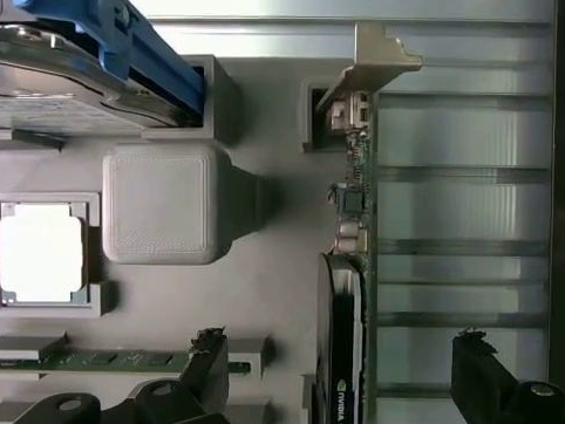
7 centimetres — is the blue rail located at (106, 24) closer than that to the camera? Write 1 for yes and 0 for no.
0
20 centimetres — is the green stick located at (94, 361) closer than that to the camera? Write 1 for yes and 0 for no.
0
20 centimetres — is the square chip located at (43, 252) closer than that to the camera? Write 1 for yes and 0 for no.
0
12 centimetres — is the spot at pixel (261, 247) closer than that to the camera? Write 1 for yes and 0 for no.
0
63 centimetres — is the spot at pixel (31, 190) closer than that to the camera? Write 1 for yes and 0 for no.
1
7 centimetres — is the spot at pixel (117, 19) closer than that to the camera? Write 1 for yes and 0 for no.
0
